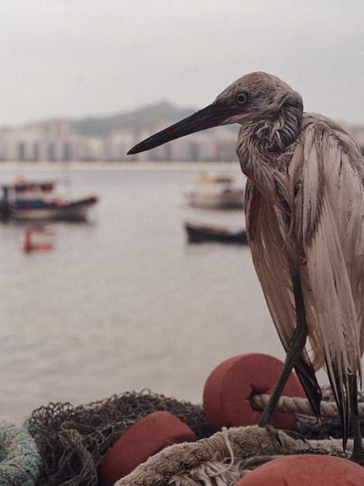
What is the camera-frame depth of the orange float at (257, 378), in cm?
293.2
